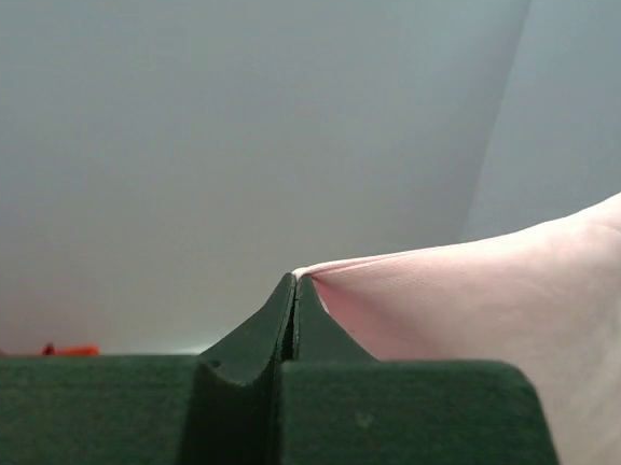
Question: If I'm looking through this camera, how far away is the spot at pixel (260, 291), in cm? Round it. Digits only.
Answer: 90

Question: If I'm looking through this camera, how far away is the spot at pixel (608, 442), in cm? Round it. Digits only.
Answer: 23

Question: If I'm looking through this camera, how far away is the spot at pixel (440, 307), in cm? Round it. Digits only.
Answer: 19

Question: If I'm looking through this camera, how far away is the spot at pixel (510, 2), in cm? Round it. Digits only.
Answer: 86

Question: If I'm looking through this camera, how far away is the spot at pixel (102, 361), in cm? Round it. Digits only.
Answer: 3

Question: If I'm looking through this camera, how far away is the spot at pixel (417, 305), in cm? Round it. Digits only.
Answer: 18

